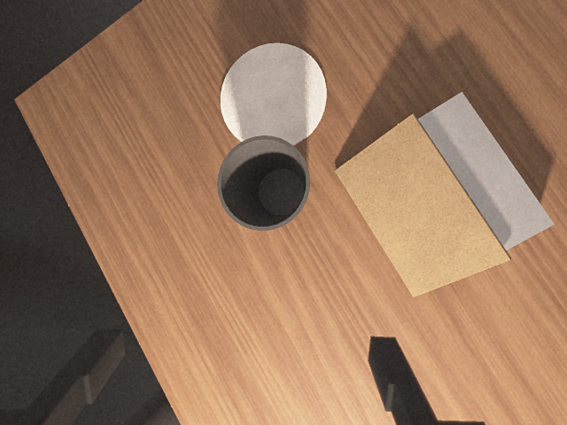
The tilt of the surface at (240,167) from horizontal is 82 degrees.
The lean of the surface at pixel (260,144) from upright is 9 degrees.
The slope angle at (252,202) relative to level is 82 degrees.
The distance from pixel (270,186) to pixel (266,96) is 3.4 inches.
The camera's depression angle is 79 degrees.
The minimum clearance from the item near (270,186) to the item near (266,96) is 0.6 inches.
